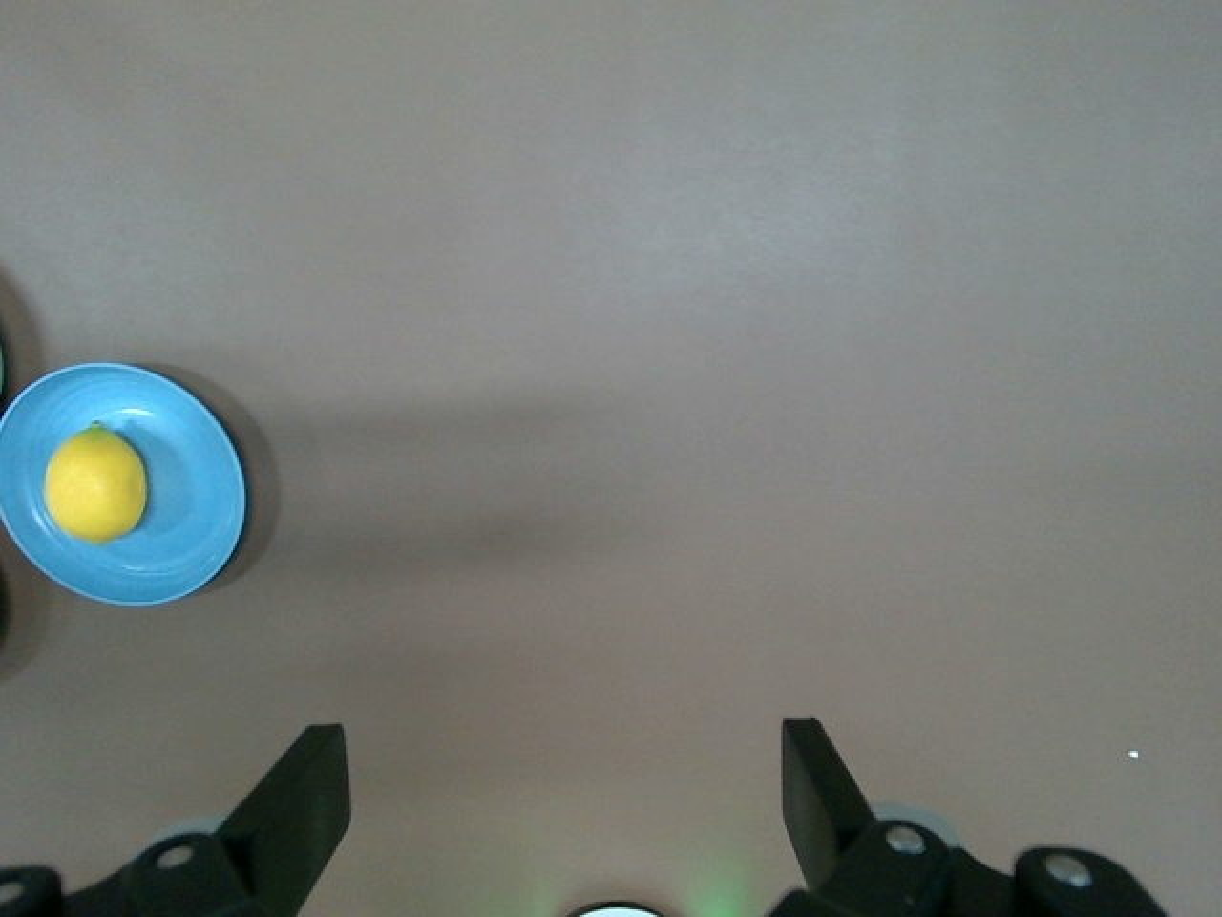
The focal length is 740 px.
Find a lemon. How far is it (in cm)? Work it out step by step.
Position in the image: (96, 484)
Endpoints: (69, 440), (122, 535)
Span in pixels = √((122 - 69)² + (535 - 440)²) = 109 px
Real span ≈ 8.0 cm
Distance = focal length · real span / span in pixels = 740 · 8.0 / 109 = 54.3 cm
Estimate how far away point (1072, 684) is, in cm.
64.2
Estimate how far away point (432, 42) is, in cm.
53.1
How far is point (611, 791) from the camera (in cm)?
66.9
